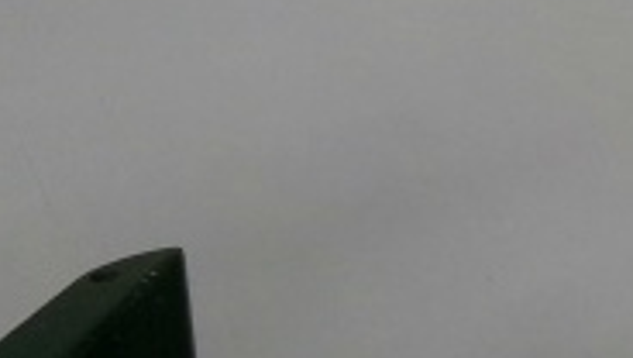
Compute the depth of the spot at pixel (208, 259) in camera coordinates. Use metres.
Estimated at 0.181 m.
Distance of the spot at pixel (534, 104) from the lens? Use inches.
The spot at pixel (534, 104) sits about 8.5 in away.
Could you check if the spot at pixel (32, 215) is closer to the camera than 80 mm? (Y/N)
N
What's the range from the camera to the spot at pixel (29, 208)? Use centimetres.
19.3 cm, roughly.
